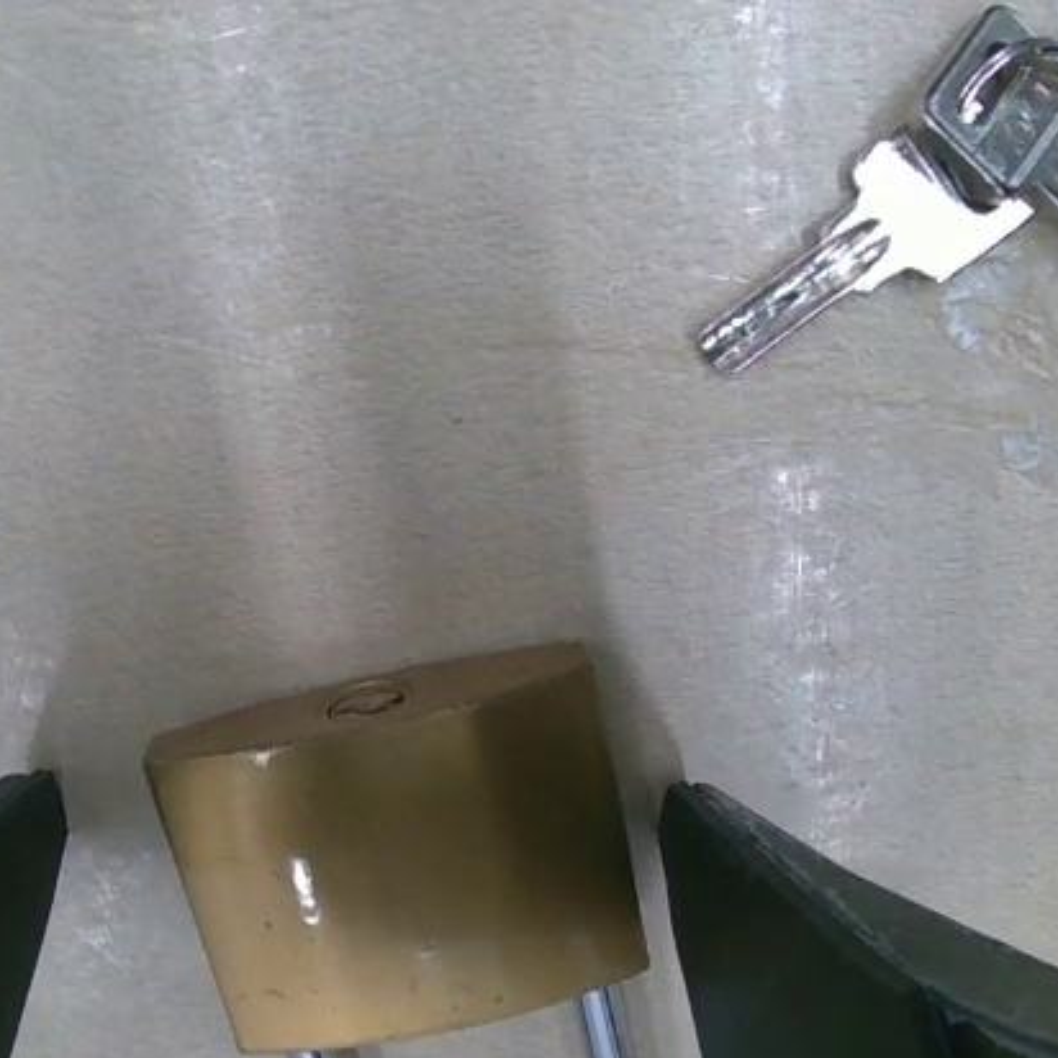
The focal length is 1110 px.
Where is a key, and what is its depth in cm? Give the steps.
Pixel: (910, 229)
Edge pixels: (703, 350), (950, 185)
Apparent size = √((950 - 703)² + (350 - 185)²) = 297 px
Real size ≈ 3.3 cm
Depth = focal length × real size / apparent size = 1110 × 3.3 / 297 = 12.3 cm
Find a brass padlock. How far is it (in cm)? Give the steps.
Pixel: (389, 807)
Edge pixels: (227, 1010), (640, 926)
Apparent size = √((640 - 227)² + (1010 - 926)²) = 421 px
Real size ≈ 5.4 cm
Depth = focal length × real size / apparent size = 1110 × 5.4 / 421 = 14.2 cm
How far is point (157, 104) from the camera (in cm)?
12.5
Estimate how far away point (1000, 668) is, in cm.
14.7
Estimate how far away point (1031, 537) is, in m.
0.142
